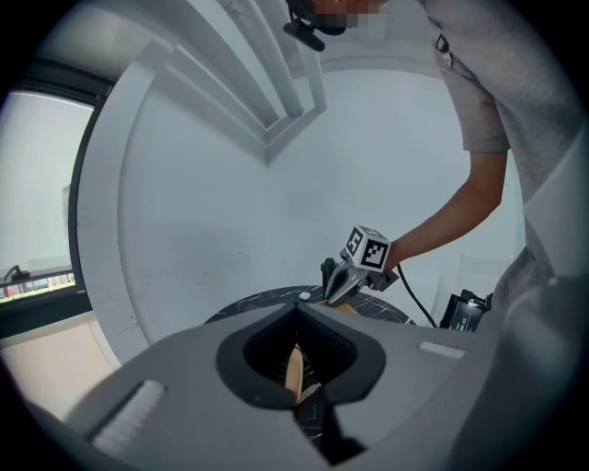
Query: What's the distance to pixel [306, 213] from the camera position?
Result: Approximately 97.2 cm
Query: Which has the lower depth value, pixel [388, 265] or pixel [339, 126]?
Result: Pixel [388, 265]
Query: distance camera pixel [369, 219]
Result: Approximately 84.7 cm
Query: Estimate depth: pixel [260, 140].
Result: Approximately 93.0 cm
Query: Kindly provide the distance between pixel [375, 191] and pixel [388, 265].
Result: Approximately 70.7 cm
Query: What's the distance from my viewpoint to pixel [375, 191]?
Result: Approximately 81.8 cm
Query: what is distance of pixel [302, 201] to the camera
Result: Approximately 97.4 cm
